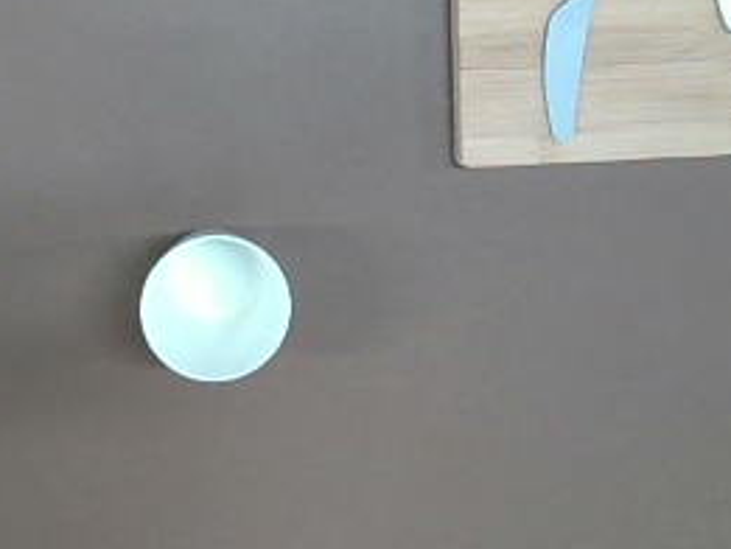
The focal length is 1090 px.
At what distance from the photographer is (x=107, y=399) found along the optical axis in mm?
633

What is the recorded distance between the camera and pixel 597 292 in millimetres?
664

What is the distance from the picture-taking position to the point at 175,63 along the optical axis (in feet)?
1.965

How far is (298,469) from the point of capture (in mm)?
660

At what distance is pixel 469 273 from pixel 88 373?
0.231 m

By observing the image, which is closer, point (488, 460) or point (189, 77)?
point (189, 77)

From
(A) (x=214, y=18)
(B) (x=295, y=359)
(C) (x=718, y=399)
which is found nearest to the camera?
(A) (x=214, y=18)

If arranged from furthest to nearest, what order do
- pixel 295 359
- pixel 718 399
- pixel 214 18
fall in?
1. pixel 718 399
2. pixel 295 359
3. pixel 214 18

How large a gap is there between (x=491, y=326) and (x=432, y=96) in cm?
14.0

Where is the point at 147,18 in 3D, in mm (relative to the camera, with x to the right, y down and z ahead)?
(-122, -144, 591)

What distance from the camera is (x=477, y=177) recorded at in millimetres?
639

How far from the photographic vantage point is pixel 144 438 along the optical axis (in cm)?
64.1

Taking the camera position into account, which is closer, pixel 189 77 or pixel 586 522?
pixel 189 77

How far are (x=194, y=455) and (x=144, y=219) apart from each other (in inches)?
5.70

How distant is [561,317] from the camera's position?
2.178 feet

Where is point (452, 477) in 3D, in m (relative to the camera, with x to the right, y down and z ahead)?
(0.049, 0.121, 0.675)

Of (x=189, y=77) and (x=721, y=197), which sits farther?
(x=721, y=197)

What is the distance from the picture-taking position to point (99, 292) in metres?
0.619

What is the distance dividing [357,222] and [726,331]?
0.753 ft

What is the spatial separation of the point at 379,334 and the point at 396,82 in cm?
14.7

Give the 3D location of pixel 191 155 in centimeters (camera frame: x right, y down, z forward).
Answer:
(-9.9, -6.8, 61.1)

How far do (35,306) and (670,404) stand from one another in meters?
0.381

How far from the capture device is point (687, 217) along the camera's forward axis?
2.173 feet
